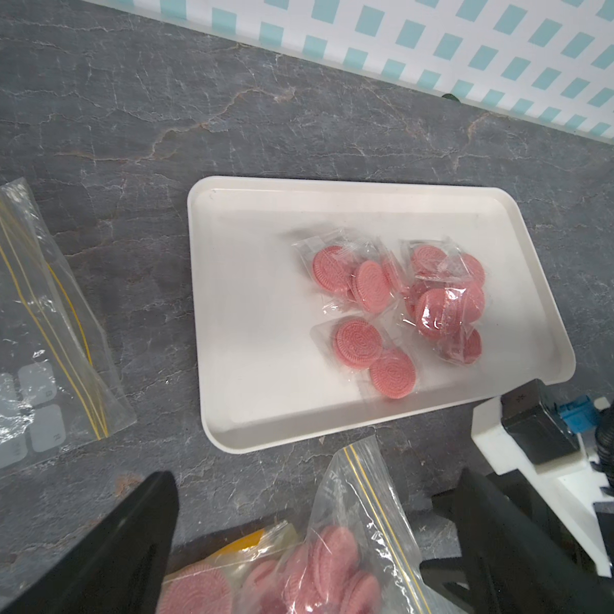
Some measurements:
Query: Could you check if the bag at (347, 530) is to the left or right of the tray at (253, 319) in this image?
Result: right
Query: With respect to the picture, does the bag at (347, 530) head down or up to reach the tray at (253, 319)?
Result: up
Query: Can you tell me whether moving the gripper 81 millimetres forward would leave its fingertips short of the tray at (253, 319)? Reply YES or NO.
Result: YES
